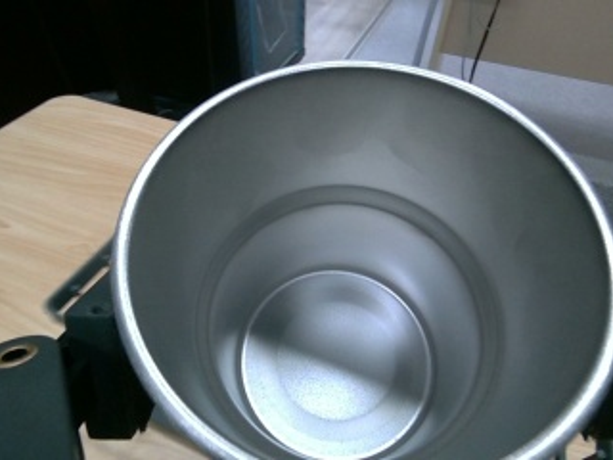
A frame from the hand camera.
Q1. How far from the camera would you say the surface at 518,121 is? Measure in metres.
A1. 0.065 metres.

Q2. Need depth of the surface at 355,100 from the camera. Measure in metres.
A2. 0.075 metres.

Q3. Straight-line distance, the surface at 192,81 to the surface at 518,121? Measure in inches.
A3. 57.3 inches.

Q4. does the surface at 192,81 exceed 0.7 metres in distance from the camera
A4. Yes.

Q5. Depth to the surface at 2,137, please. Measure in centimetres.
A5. 43.9 centimetres.

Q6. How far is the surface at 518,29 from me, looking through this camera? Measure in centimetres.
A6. 127.3 centimetres.

